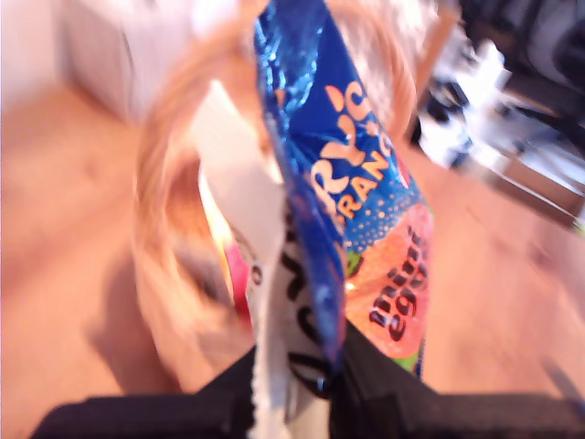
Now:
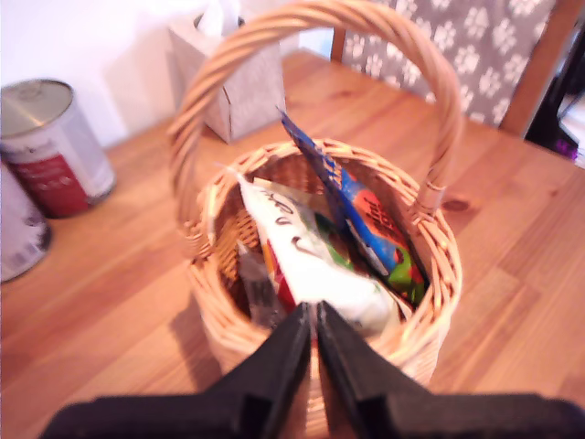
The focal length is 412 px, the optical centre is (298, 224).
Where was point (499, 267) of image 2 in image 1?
hidden
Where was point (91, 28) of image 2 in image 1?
out of view
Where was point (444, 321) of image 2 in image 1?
hidden
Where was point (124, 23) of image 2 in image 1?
out of view
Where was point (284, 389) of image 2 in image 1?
on the gripper
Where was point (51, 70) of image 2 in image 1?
out of view
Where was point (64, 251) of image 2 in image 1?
out of view
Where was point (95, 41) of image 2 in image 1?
out of view
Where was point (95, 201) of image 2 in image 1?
out of view
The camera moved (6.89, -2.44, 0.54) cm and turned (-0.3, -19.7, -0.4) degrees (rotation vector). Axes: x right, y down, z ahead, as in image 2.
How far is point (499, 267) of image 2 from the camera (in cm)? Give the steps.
Same point in image 1: hidden, so can't triangulate
Depth by eye: about 40.2 cm
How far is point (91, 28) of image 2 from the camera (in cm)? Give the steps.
Same point in image 1: out of view, so can't triangulate
Depth by eye: about 47.3 cm
